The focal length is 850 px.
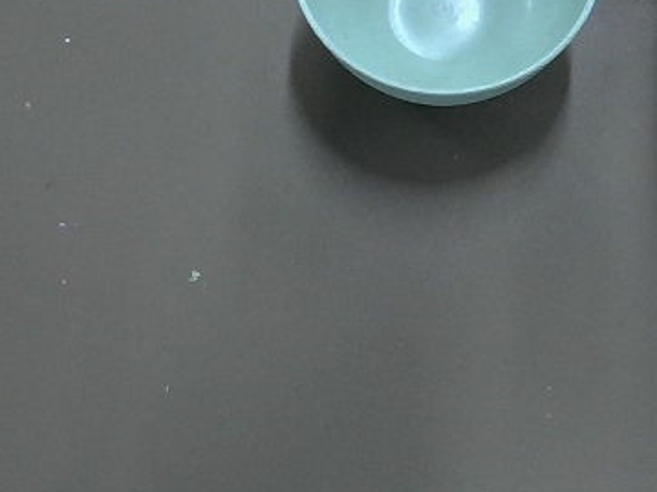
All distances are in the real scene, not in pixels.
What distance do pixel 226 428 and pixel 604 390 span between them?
0.556 feet

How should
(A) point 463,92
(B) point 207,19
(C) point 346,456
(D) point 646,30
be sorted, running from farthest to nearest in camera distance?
(B) point 207,19 → (D) point 646,30 → (C) point 346,456 → (A) point 463,92

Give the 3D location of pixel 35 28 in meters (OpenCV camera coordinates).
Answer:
(-0.146, -0.109, 0.435)

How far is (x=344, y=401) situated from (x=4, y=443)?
154 millimetres

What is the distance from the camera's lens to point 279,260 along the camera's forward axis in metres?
0.397

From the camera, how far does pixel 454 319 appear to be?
38.2 cm

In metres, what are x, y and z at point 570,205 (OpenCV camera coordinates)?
(0.112, -0.019, 0.386)

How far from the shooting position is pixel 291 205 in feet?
1.317

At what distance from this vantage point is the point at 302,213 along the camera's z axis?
400 mm

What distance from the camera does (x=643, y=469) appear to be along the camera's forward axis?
35.9 centimetres

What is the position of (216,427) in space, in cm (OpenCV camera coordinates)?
(-5.0, 8.1, 38.4)

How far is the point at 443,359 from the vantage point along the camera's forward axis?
37.9 centimetres

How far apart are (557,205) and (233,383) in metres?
0.170

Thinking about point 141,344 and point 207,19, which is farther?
point 207,19

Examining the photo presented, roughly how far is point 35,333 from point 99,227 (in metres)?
0.056

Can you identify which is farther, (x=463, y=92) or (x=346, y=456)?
(x=346, y=456)

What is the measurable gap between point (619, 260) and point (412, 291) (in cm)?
9.6

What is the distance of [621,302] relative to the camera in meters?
0.375

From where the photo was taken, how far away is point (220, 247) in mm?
401

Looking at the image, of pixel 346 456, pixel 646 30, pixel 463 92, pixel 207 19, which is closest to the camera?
pixel 463 92

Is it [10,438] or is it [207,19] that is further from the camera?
[207,19]

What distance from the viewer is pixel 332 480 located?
374 mm

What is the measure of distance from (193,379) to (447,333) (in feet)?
0.384
